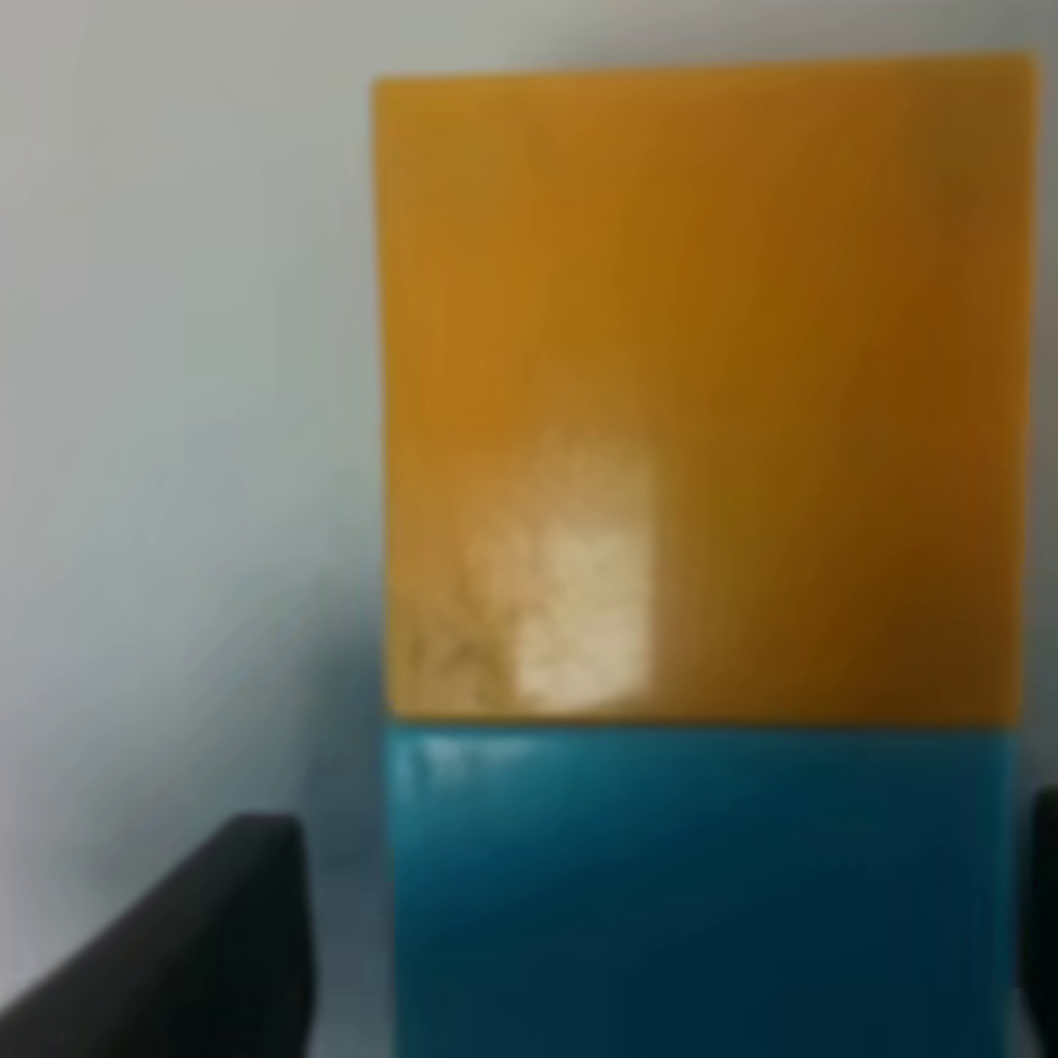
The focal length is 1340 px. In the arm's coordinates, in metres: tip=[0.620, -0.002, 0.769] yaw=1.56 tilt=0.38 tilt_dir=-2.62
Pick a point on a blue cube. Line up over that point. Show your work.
Blue cube: pixel (695, 869)
Spot straight below the gripper: (638, 865)
Offset right in the picture ~ 0.008 m
Offset up in the picture ~ 0.008 m
Picture right, in the arm's axes = (cos(yaw), sin(yaw)) = (cos(1.56), sin(1.56)) = (0.011, 1.000)
Picture up, in the arm's axes = (-sin(yaw), cos(yaw)) = (-1.000, 0.011)
Move = offset right * picture right + offset up * picture up = 0.008 * (0.011, 1.000) + 0.008 * (-1.000, 0.011) = (-0.008, 0.008) m
New position = tip + move = (0.620, -0.002) + (-0.008, 0.008) = (0.612, 0.006) m
Distance to move = sqrt((-0.008)**2 + 0.008**2) = 0.011 m
Lined up before moving (within 0.02 m)? 0.011 < 0.02, so yes
